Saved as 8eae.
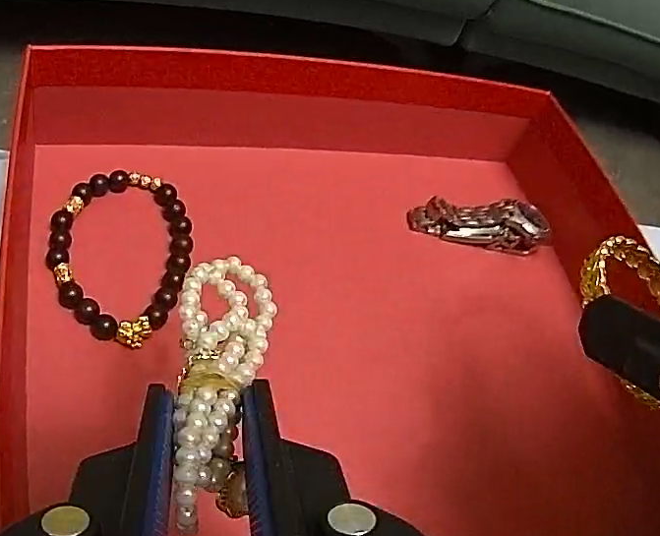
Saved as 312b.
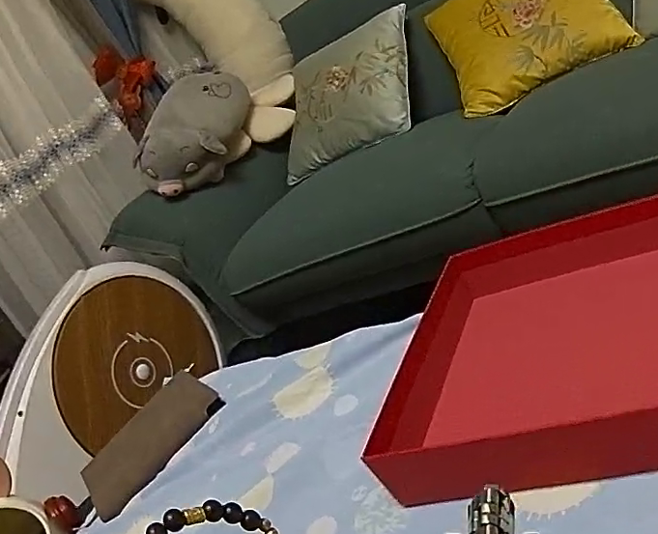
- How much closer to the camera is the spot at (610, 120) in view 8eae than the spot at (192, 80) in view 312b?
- 15.4in.
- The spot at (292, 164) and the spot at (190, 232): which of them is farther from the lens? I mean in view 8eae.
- The spot at (292, 164).
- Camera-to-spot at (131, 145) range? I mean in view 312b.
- Around 72.3in.
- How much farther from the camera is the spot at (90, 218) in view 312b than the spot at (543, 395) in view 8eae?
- 58.9in.
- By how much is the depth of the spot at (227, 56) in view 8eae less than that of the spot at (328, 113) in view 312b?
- 52.4in.
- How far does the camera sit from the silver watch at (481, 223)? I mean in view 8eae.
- Around 10.4in.
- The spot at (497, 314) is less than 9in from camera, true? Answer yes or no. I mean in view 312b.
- No.
